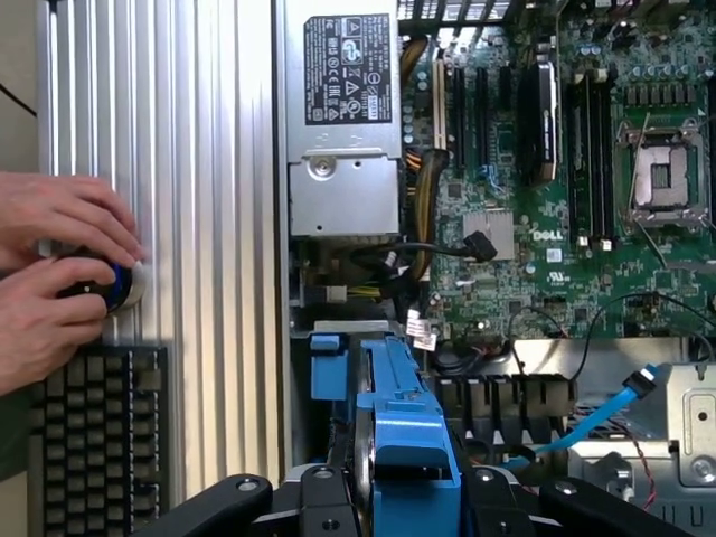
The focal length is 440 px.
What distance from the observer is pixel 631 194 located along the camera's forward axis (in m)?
0.379

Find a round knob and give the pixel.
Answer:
(116, 286)

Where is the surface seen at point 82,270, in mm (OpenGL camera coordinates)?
(-225, 3, -357)

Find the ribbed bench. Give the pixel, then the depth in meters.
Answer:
[213,223], 0.432 meters

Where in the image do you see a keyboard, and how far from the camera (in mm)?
(96, 437), 397 mm

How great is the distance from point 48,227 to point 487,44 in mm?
415

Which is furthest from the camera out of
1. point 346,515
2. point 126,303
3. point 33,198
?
point 126,303

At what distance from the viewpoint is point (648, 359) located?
15.93 inches

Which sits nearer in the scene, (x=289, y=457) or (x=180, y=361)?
(x=289, y=457)

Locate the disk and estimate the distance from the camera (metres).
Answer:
[404,446], 0.100 metres

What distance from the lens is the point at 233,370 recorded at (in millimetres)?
429

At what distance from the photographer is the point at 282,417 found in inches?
9.94

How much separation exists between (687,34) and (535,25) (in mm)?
151

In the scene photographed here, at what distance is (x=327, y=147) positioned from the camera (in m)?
0.256

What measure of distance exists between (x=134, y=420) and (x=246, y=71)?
34.8cm

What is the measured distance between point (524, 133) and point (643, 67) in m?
0.137

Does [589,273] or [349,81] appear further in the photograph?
[589,273]

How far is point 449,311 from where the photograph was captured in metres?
0.400

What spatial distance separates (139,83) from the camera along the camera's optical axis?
1.434 feet

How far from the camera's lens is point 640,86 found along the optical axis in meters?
0.392

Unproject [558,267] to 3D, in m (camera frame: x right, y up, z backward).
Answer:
(0.182, 0.005, -0.396)
